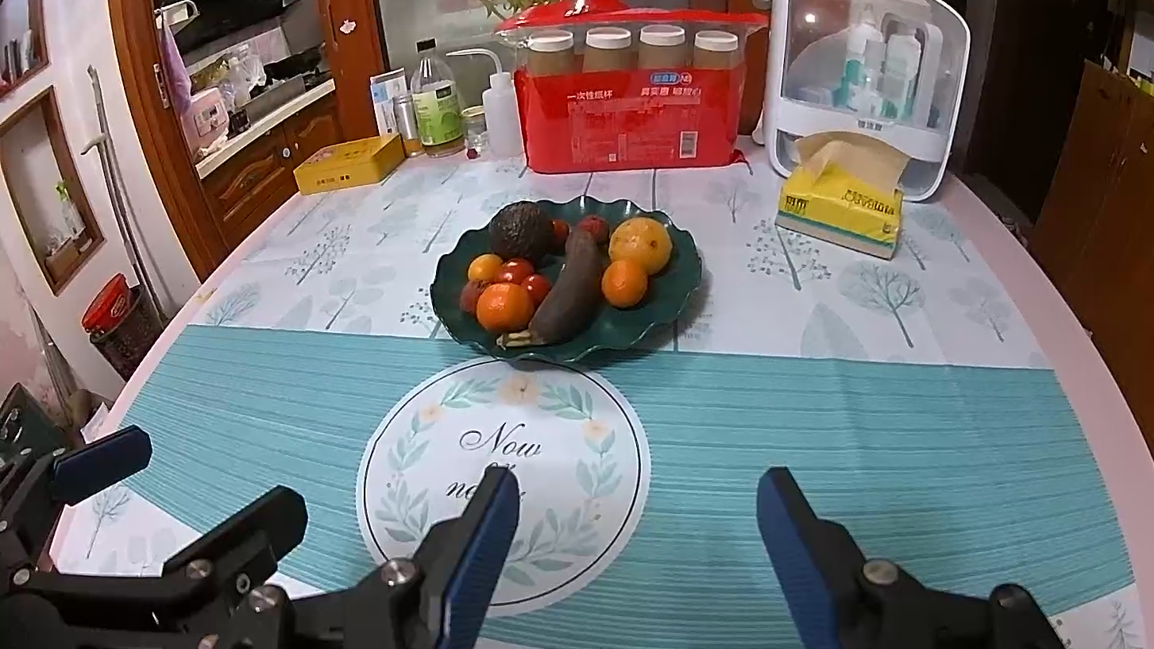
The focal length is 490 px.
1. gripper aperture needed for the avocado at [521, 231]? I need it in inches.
Probably around 2.2 inches.
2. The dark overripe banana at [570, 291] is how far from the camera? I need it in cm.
Approximately 37.7 centimetres.
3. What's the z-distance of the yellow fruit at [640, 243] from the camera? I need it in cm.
40.2 centimetres.
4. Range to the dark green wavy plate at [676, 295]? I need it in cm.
Approximately 39.5 centimetres.
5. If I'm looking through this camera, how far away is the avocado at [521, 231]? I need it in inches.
Depth: 16.1 inches.
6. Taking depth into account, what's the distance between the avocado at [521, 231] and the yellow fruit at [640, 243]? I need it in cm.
Around 10.6 centimetres, point to point.
